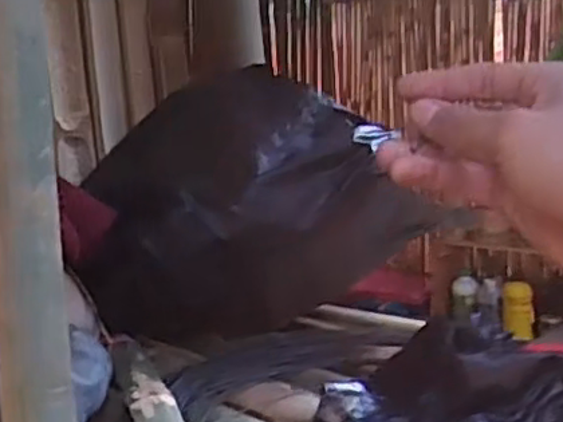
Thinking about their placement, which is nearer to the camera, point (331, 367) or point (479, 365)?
point (479, 365)

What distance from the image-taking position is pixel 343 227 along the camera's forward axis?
68.1cm

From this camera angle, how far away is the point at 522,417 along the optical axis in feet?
1.40

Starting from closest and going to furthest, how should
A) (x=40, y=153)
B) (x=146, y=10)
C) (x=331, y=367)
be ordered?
(x=40, y=153) < (x=331, y=367) < (x=146, y=10)

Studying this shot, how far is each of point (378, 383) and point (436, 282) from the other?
82.53 inches

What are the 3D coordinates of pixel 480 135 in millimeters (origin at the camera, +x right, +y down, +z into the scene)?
(87, -33, 354)

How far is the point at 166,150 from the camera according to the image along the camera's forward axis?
0.69m

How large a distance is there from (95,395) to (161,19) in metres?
0.51

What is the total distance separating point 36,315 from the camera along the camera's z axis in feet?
0.92

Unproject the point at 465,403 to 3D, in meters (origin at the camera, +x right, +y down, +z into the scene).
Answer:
(0.102, 0.107, 0.451)

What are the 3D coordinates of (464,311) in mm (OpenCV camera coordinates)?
(560, 307, 2485)

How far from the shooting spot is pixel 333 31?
9.374ft

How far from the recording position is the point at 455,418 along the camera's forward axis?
0.45 metres

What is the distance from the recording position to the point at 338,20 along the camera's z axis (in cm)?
282.5

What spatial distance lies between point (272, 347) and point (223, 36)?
16.27 inches

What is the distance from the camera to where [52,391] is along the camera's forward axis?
284 mm

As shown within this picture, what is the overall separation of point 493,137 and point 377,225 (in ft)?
1.15

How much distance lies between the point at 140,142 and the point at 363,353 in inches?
10.80

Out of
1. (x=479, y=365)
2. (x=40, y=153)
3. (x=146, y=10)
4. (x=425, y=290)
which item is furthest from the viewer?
(x=425, y=290)

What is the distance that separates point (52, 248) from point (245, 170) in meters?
0.35

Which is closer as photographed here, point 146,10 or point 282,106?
point 282,106

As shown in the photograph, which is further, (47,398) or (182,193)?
(182,193)

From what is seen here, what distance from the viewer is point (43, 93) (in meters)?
0.28
